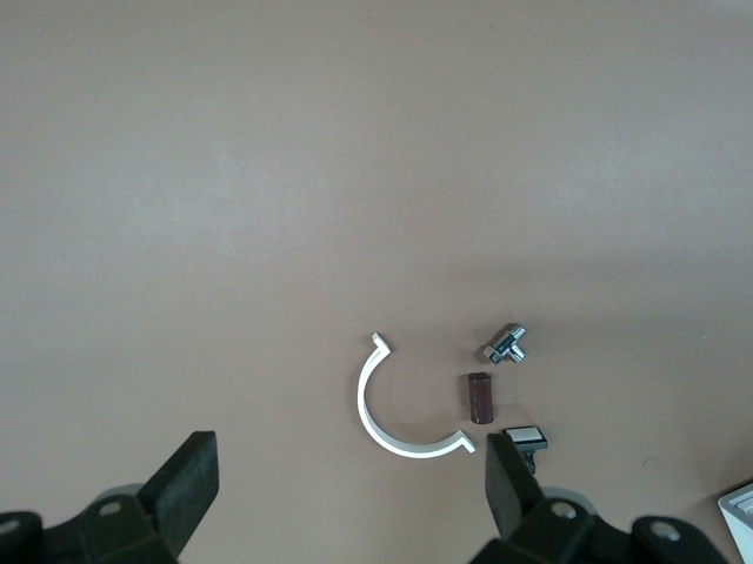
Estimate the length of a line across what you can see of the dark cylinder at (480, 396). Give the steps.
Actual size ≈ 6.5 cm
Endpoints: (479, 372), (482, 423)
Size in the image = √((482 − 479)² + (423 − 372)²) = 51 px
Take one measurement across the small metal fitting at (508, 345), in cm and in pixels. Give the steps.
Actual size ≈ 4.1 cm
Endpoints: (501, 337), (520, 361)
Size in the image = √((520 − 501)² + (361 − 337)²) = 31 px
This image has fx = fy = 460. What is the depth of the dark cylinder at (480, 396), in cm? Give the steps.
Depth = focal length × actual size / size in the image = 460 × 6.5 / 51 = 58.6 cm
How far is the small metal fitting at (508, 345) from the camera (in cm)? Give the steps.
Depth = focal length × actual size / size in the image = 460 × 4.1 / 31 = 60.8 cm
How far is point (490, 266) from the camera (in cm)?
58.3
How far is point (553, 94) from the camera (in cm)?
55.8
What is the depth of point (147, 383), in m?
0.597
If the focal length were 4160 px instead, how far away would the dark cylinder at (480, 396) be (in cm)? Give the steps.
Depth = focal length × actual size / size in the image = 4160 × 6.5 / 51 = 530.2 cm
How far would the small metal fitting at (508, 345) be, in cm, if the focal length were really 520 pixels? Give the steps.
Depth = focal length × actual size / size in the image = 520 × 4.1 / 31 = 68.8 cm
